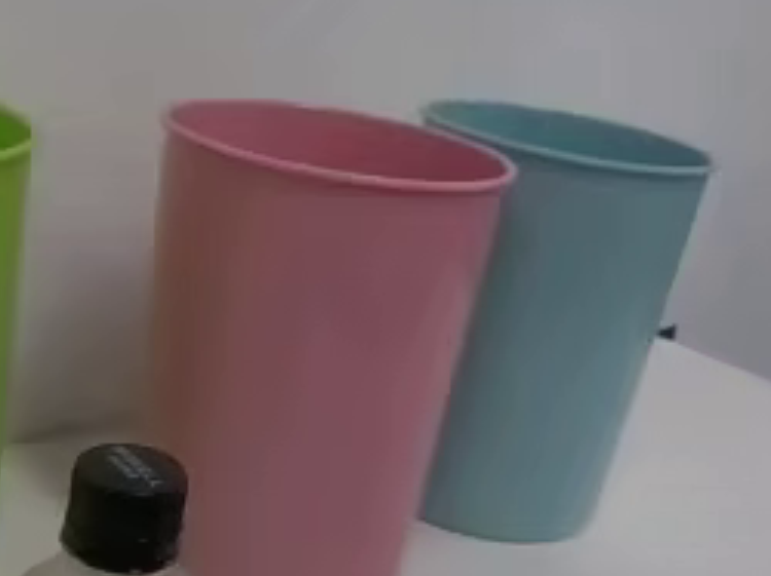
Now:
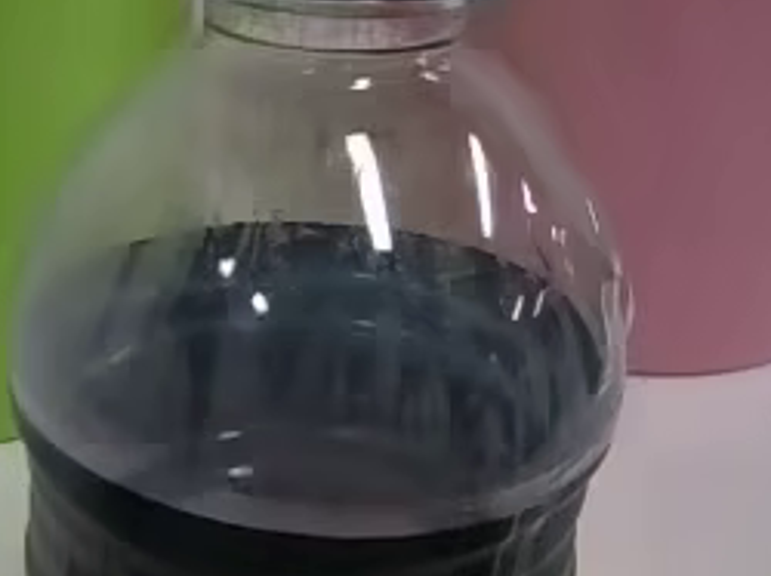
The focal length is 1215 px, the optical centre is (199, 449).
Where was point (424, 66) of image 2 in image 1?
out of view
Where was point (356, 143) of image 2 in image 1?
out of view
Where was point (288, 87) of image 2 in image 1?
out of view
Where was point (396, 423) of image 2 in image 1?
out of view
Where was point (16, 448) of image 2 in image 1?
out of view
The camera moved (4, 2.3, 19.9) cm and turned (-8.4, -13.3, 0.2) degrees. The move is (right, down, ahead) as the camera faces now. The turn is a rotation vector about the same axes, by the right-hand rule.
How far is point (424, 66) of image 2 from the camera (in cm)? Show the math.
Match in image 1: out of view, so can't triangulate
Estimated depth ≈ 11.1 cm
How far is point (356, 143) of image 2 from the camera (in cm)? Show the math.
Match in image 1: out of view, so can't triangulate
Estimated depth ≈ 11.1 cm
